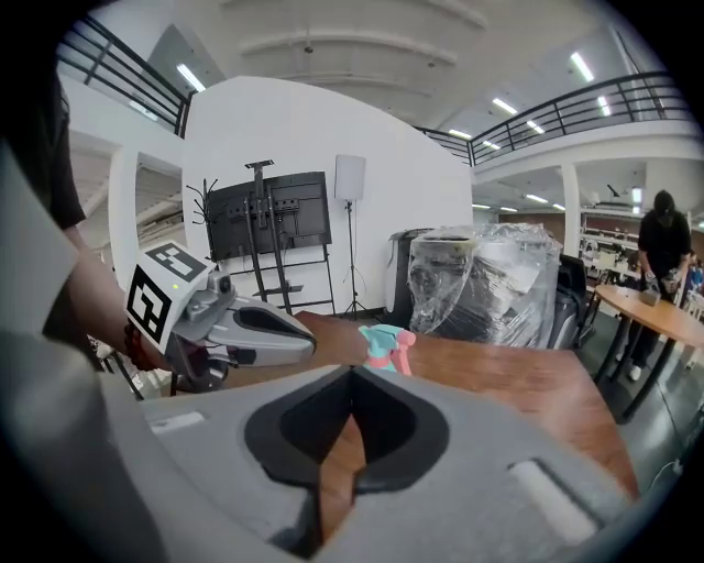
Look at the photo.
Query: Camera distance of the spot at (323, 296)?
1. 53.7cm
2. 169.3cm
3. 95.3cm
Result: 2
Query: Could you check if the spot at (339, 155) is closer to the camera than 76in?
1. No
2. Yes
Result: 2
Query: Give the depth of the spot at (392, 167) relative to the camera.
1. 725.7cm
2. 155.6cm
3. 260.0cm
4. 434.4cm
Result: 2
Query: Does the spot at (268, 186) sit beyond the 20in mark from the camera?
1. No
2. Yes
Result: 2
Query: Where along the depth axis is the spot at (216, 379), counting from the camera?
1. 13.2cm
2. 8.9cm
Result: 1
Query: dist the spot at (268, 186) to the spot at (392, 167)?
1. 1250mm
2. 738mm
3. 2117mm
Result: 1
